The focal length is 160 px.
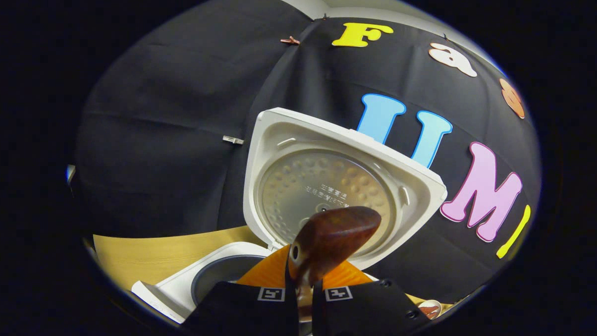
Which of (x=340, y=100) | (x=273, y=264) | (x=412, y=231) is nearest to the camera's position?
(x=273, y=264)

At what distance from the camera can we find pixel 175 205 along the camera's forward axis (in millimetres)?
705

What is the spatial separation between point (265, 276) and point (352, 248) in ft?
0.198

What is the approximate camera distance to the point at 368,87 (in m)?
0.487

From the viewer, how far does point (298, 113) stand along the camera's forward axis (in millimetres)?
164

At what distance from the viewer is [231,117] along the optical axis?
0.723 meters

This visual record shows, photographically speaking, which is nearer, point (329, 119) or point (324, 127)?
point (324, 127)

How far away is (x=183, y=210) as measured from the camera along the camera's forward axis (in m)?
0.751

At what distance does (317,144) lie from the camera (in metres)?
0.159

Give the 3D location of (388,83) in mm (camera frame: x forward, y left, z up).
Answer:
(435, -328, 362)

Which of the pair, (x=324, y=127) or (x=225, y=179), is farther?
(x=225, y=179)

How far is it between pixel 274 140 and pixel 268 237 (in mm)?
173

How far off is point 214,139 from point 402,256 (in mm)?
1085

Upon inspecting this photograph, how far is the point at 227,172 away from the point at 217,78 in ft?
2.001

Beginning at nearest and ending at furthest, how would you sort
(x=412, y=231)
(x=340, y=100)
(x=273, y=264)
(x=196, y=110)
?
(x=273, y=264) < (x=412, y=231) < (x=340, y=100) < (x=196, y=110)

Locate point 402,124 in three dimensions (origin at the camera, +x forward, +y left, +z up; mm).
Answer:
(425, -342, 169)

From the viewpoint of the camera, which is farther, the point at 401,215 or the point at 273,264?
the point at 401,215

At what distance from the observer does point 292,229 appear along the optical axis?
217mm

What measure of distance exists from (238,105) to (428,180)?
0.803 metres

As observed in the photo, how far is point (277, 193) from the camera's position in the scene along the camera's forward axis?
0.204 metres

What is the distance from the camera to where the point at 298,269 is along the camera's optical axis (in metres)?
0.071

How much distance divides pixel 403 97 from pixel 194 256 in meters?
0.837

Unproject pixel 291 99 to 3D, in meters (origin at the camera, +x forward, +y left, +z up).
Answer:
(0.639, 0.032, 0.342)
